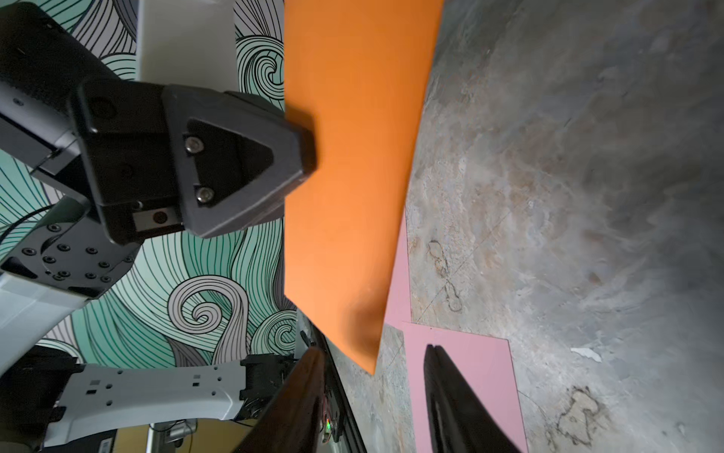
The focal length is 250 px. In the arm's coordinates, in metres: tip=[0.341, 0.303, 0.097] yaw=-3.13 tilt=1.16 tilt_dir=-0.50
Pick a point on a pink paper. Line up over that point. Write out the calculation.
Pink paper: at (479, 354)
Going straight down, the gripper lands at: (374, 367)
Gap right in the image ~ -0.031 m (measured parallel to the ground, though from here the point appears right of the landing spot)
Gap up in the image ~ -0.029 m (measured parallel to the ground, though from here the point appears above the landing spot)
Image right, in the arm's axes = (cos(yaw), sin(yaw)) = (cos(-3.13), sin(-3.13)) = (-1.000, -0.012)
Image up, in the arm's axes = (-sin(yaw), cos(yaw)) = (0.012, -1.000)
Move = gap right * image right + gap up * image up = -0.031 * (-1.000, -0.012) + (-0.029) * (0.012, -1.000) = (0.031, 0.029) m
Goal = tip + move = (0.341, 0.303) + (0.031, 0.029) = (0.372, 0.332) m
Distance to move = sqrt(0.031**2 + 0.029**2) = 0.042 m
Lined up to begin with (within 0.02 m)? 0.042 >= 0.02, so no
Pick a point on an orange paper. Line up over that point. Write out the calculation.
Orange paper: at (358, 48)
Going straight down, the gripper lands at: (374, 367)
Gap right in the image ~ 0.016 m (measured parallel to the ground, though from here the point appears left of the landing spot)
Gap up in the image ~ 0.099 m
Image right, in the arm's axes = (cos(yaw), sin(yaw)) = (cos(-3.13), sin(-3.13)) = (-1.000, -0.012)
Image up, in the arm's axes = (-sin(yaw), cos(yaw)) = (0.012, -1.000)
Move = gap right * image right + gap up * image up = 0.016 * (-1.000, -0.012) + 0.099 * (0.012, -1.000) = (-0.015, -0.099) m
Goal = tip + move = (0.341, 0.303) + (-0.015, -0.099) = (0.326, 0.204) m
Distance to move = sqrt((-0.015)**2 + (-0.099)**2) = 0.100 m
Lined up to begin with (within 0.02 m)? 0.100 >= 0.02, so no
